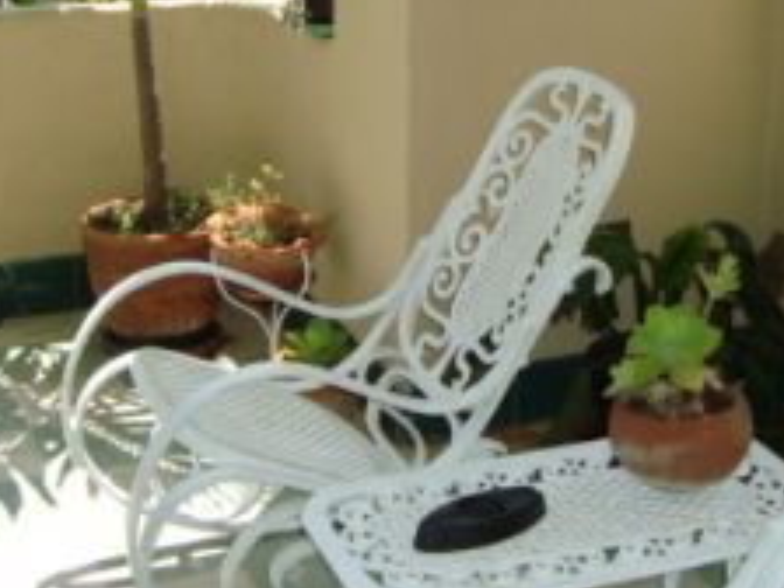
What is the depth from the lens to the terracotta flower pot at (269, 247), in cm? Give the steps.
Edges: (207, 237), (318, 237)
Physical size across the view: about 28.4 cm
Size in pixels = 318 - 207 = 111 px
Focal length: about 1690 px
Depth = focal length * physical size / size in pixels = 1690 * 28.4 / 111 = 432.4 cm
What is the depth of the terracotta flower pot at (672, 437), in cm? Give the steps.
Edges: (612, 449), (754, 431)
Physical size across the view: about 21.9 cm
Size in pixels = sqrt((754 - 612)^2 + (449 - 431)^2) = 143 px
Depth = focal length * physical size / size in pixels = 1690 * 21.9 / 143 = 258.8 cm
